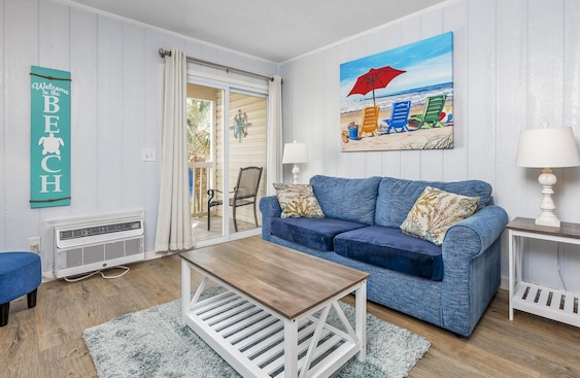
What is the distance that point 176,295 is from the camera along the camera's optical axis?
2.36 meters

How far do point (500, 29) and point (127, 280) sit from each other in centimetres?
369

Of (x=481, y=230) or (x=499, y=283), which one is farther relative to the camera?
(x=499, y=283)

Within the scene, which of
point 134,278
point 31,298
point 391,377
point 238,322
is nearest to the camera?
point 391,377

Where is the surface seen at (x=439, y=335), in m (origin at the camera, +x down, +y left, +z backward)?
(0.87, -0.88, -1.85)

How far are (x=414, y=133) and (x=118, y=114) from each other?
282 centimetres

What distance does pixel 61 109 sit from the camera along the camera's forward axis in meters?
2.58

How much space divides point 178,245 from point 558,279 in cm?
329

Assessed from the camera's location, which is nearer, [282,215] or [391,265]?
[391,265]

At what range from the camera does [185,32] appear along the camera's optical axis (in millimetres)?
3230

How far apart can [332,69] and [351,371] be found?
312cm

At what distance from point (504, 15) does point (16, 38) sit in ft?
12.6

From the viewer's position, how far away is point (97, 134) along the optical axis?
9.14 feet

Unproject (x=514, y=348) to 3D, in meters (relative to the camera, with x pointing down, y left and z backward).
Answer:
(0.88, -1.23, -1.73)

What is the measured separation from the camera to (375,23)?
3060 mm

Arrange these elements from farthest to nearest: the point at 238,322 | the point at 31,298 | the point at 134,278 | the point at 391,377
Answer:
the point at 134,278
the point at 31,298
the point at 238,322
the point at 391,377

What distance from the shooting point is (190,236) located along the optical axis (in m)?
3.34

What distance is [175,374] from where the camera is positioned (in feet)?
4.78

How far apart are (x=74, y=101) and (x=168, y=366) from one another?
240cm

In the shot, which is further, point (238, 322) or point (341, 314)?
point (238, 322)

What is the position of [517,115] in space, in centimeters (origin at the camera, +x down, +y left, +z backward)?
(-56, -173, -238)

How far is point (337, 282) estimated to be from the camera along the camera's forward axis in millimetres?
1498

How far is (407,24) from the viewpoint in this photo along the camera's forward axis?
9.64 feet
